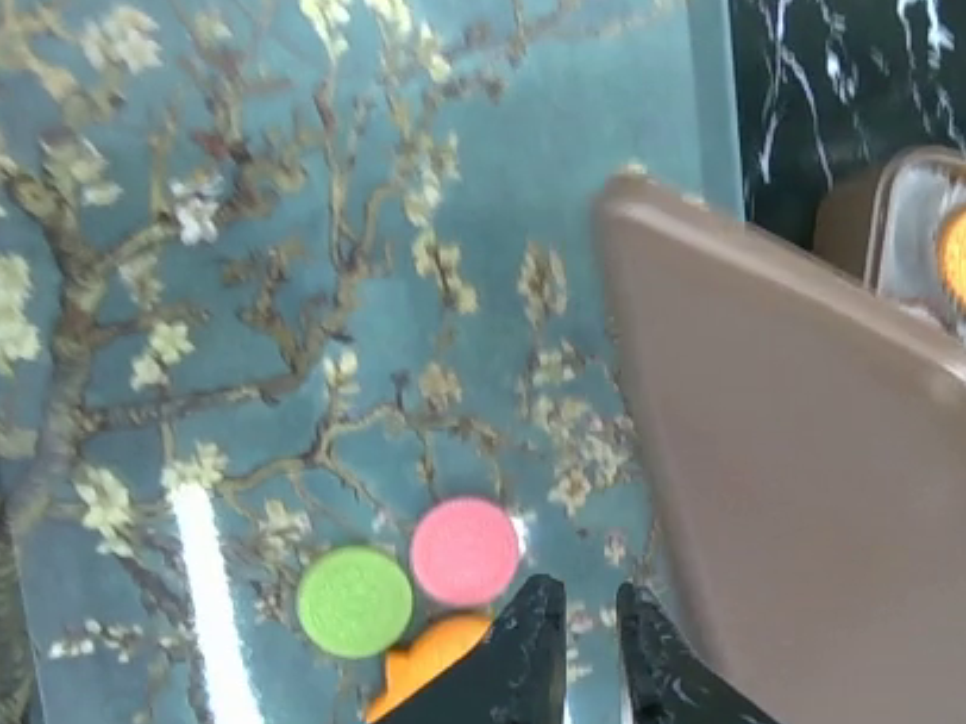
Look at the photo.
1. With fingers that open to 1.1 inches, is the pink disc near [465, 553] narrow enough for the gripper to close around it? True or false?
false
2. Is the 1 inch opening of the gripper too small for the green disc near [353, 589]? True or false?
true
